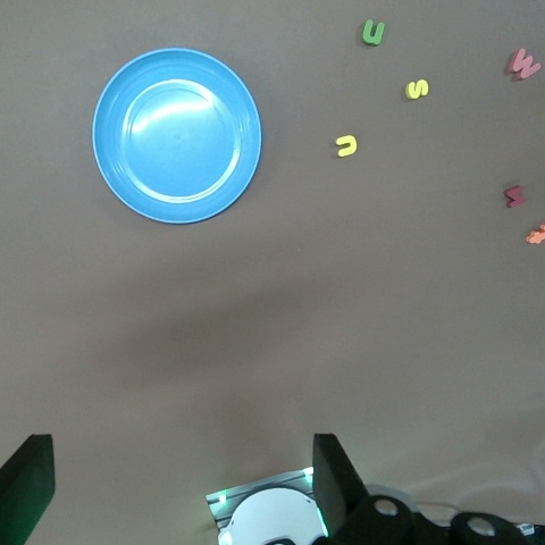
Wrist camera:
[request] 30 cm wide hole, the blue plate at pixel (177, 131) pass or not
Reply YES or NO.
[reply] YES
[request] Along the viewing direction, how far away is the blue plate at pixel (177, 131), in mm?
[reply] 529 mm
